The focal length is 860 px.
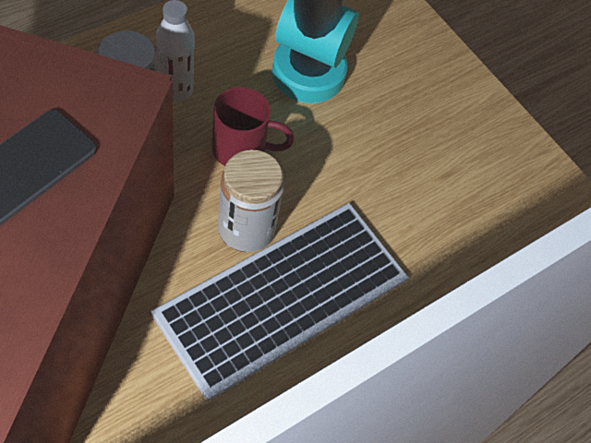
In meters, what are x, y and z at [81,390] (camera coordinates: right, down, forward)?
(-0.234, 0.186, 0.942)

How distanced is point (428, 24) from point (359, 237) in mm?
418

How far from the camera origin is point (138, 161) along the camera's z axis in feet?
2.90

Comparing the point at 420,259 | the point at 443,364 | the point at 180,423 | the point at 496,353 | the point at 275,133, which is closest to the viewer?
the point at 443,364

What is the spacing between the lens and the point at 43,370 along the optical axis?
0.77m

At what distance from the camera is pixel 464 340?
0.64m

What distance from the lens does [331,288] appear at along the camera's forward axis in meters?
1.07

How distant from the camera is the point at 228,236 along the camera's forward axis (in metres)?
1.08

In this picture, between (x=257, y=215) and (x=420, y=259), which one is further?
(x=420, y=259)

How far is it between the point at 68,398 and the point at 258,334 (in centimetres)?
24.0

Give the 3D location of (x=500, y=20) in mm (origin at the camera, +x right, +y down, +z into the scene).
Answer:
(613, -600, 2563)

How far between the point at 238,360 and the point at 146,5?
1657 millimetres

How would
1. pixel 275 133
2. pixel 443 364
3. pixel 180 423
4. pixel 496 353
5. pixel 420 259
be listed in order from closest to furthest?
pixel 443 364
pixel 496 353
pixel 180 423
pixel 420 259
pixel 275 133

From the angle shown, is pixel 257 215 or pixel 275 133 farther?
pixel 275 133

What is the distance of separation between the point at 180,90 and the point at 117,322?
13.81 inches

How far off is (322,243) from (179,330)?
0.712ft

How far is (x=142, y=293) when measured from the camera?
3.471ft

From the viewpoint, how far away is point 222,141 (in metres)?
1.12

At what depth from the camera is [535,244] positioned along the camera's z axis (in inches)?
23.93

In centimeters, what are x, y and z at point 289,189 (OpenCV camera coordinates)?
(-0.8, -4.3, 115.9)

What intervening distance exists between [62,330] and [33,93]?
0.866ft

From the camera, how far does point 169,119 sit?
0.97 meters

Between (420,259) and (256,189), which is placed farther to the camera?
(420,259)
